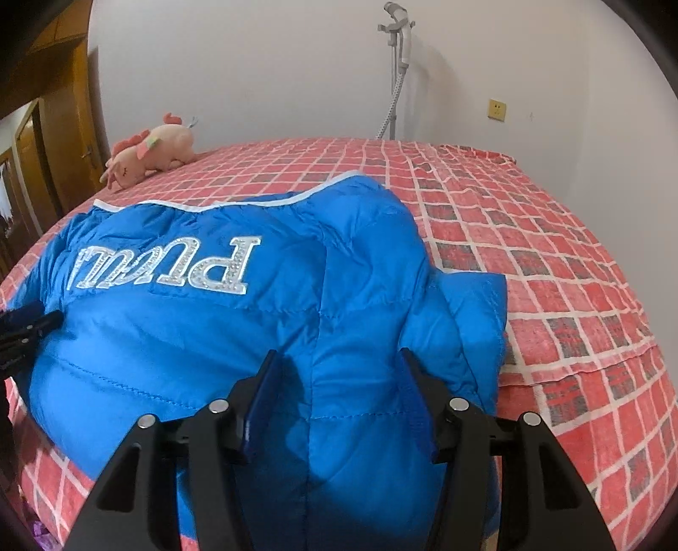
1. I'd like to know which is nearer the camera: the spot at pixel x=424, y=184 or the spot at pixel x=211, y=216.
The spot at pixel x=211, y=216
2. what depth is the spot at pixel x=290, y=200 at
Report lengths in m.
Approx. 0.224 metres
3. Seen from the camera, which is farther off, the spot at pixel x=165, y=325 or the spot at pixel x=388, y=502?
The spot at pixel x=165, y=325
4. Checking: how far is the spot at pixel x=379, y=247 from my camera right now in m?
Approx. 0.158 metres
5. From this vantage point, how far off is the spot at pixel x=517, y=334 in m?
Approx. 0.166 metres
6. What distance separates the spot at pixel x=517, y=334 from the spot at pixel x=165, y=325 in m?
Approx. 0.238 metres
